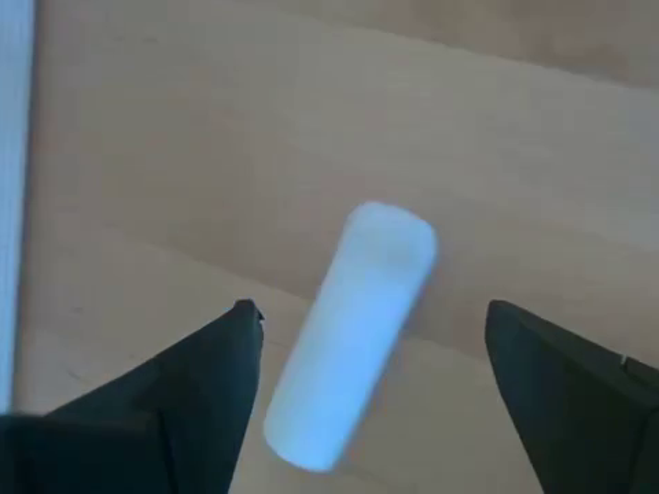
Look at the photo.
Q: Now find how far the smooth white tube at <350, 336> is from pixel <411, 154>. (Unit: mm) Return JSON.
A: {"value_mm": 61}
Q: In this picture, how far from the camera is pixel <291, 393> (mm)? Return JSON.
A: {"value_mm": 131}
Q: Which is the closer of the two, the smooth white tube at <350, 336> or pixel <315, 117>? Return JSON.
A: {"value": "smooth white tube at <350, 336>"}
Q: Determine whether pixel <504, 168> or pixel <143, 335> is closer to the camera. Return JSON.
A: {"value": "pixel <504, 168>"}
